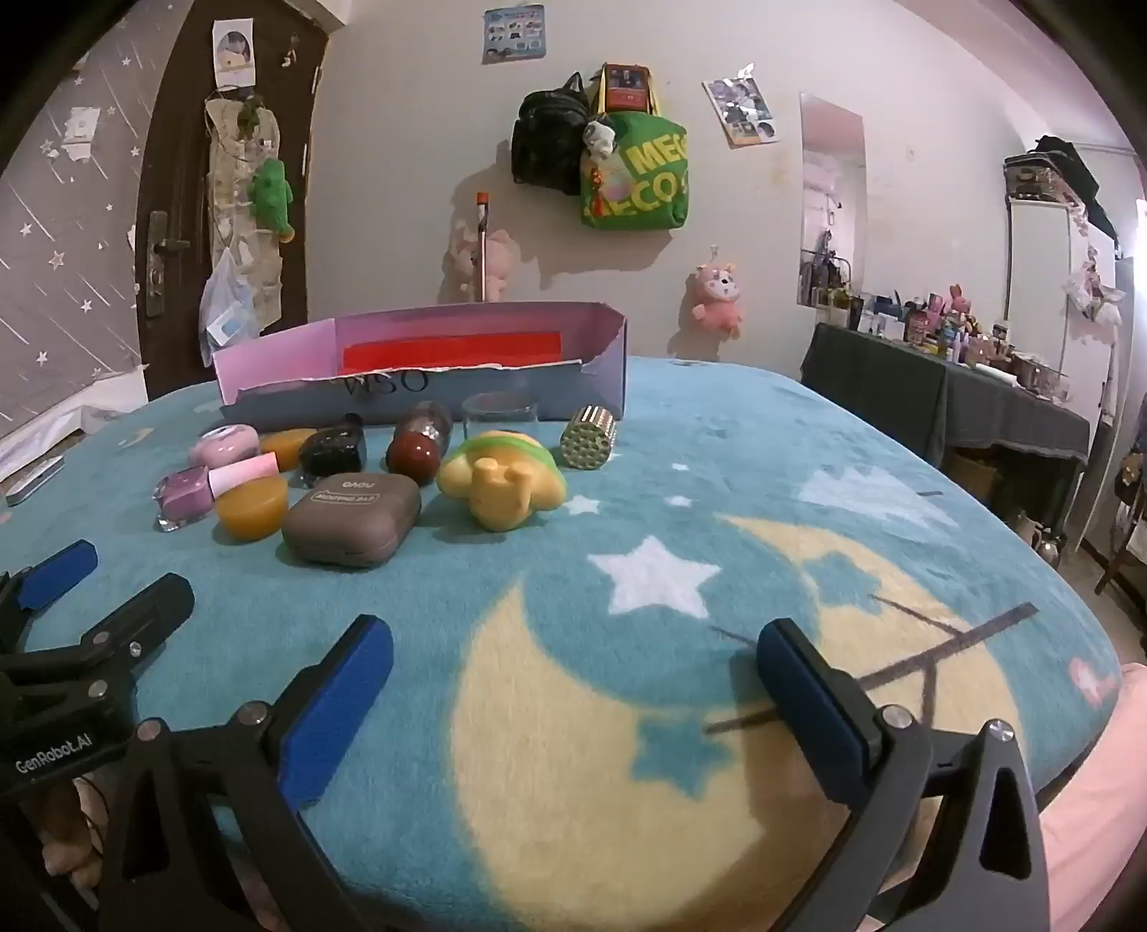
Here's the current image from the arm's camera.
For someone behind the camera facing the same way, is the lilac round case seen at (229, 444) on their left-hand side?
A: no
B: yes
B
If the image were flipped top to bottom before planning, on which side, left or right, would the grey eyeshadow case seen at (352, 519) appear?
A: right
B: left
B
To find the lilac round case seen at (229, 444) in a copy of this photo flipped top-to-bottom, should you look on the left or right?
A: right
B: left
B
